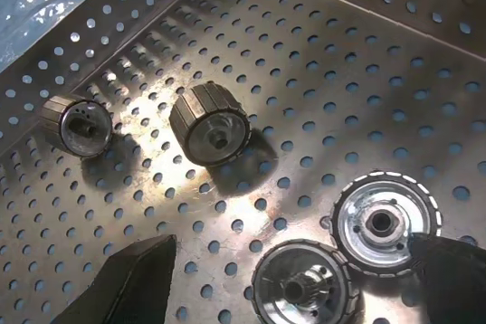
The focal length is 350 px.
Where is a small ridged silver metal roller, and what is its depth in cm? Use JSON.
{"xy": [208, 119], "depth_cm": 15.9}
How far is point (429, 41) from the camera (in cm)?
16.3
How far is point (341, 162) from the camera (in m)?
0.15
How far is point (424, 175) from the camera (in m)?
0.14
